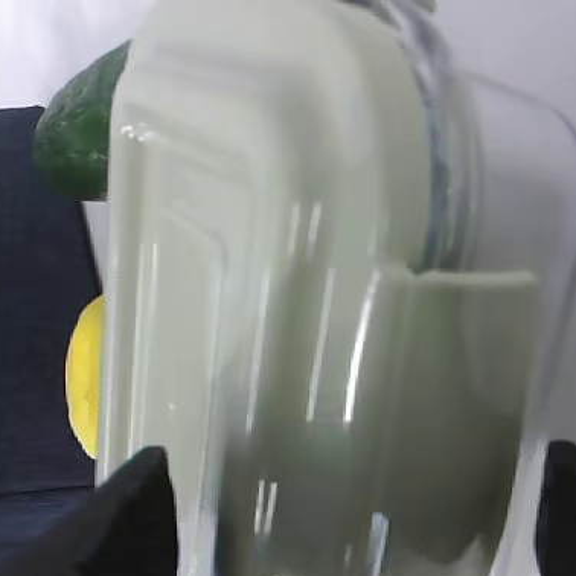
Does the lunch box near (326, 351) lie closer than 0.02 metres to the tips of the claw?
no

